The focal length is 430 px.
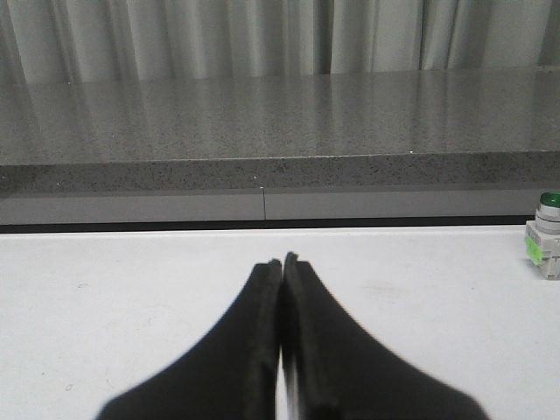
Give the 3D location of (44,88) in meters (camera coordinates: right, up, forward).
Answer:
(-0.584, 0.251, 1.068)

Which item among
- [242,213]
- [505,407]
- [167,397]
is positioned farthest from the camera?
[242,213]

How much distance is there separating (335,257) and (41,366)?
29.3 centimetres

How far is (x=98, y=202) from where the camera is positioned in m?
0.547

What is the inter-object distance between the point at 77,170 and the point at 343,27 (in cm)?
74.8

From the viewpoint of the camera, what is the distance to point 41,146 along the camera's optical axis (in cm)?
59.5

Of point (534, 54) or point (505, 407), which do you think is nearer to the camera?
point (505, 407)

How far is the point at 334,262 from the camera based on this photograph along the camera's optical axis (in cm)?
47.0

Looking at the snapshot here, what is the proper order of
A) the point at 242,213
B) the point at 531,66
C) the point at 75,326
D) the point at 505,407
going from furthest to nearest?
the point at 531,66
the point at 242,213
the point at 75,326
the point at 505,407

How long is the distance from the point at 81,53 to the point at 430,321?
1.048m

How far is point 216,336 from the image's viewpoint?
8.1 centimetres

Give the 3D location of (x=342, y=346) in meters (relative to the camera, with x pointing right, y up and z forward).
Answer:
(0.011, -0.028, 0.076)

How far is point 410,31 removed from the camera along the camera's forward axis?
3.355 feet

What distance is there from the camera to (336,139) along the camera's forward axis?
560 mm

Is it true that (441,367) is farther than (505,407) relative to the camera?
Yes

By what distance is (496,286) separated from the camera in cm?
41.7

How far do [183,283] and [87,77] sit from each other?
0.862 metres

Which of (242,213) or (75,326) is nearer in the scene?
(75,326)

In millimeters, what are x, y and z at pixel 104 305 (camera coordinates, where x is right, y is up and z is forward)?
(-171, -112, 419)

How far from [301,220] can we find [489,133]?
0.862ft

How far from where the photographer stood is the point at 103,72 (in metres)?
1.120

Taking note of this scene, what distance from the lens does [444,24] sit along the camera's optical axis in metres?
1.018

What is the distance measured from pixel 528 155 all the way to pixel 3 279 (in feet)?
1.940
